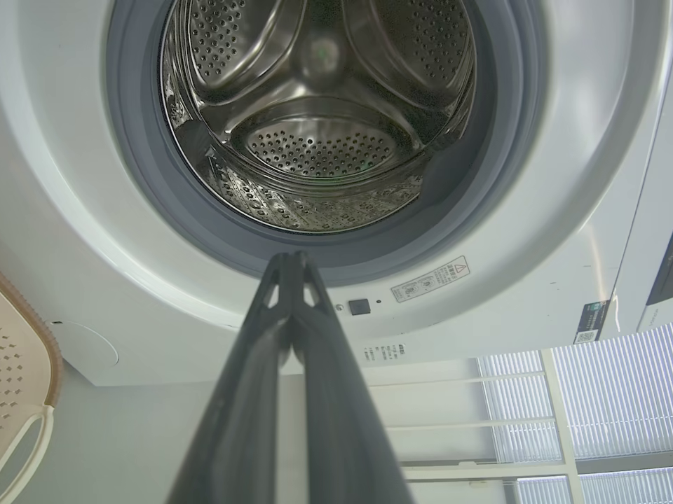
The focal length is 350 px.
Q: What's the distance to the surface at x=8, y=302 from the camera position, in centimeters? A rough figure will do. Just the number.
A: 31
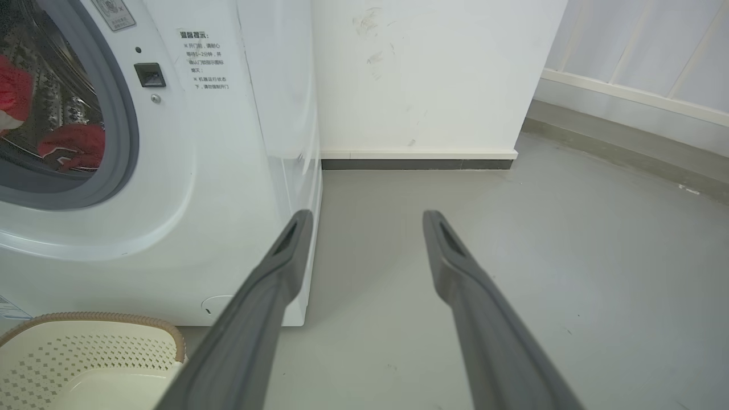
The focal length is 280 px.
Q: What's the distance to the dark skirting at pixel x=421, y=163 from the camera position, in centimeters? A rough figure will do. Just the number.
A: 99
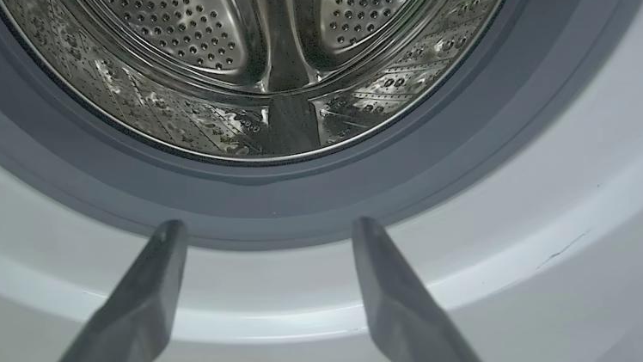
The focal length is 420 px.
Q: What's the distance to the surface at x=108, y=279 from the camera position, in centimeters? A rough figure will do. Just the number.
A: 27
